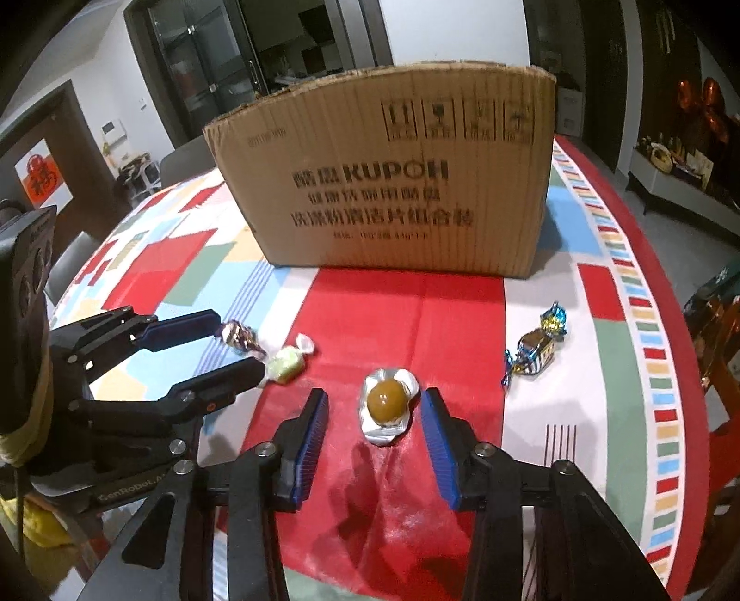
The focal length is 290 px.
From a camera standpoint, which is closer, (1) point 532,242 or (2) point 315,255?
(1) point 532,242

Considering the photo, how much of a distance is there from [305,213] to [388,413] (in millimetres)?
152

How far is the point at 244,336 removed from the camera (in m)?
0.20

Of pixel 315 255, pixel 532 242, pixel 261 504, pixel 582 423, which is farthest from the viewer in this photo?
pixel 315 255

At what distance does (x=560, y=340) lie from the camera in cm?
16.4

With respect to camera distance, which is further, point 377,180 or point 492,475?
point 377,180

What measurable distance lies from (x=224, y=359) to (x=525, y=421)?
8.78 inches

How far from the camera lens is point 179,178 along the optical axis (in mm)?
752

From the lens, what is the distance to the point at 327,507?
132 millimetres

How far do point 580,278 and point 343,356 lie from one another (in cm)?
20.1

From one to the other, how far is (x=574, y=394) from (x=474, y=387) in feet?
0.22

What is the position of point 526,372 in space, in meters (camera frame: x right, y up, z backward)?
(0.090, -0.032, -0.150)

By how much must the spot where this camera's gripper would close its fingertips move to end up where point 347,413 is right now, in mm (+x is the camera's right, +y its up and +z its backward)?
(-17, -22, -37)

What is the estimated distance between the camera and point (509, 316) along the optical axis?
0.603ft

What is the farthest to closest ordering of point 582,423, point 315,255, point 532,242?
point 315,255, point 532,242, point 582,423

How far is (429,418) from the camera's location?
0.349 ft

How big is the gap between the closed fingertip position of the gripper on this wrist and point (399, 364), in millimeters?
54

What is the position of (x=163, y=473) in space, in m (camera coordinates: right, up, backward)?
(-0.075, -0.056, -0.070)

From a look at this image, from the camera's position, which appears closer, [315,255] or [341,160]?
[341,160]

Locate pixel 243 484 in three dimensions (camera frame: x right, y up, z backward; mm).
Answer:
(-35, -45, -62)

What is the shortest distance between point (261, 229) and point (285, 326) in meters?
0.09

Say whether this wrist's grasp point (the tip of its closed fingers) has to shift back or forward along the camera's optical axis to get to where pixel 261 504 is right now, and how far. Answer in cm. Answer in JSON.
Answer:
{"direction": "back", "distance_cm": 7.3}

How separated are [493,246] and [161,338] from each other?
0.23 m

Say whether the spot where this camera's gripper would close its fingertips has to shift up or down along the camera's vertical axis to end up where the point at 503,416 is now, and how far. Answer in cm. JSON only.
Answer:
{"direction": "down", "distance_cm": 2.0}

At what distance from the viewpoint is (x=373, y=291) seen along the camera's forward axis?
222 mm

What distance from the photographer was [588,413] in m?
0.13

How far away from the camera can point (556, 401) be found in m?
0.14
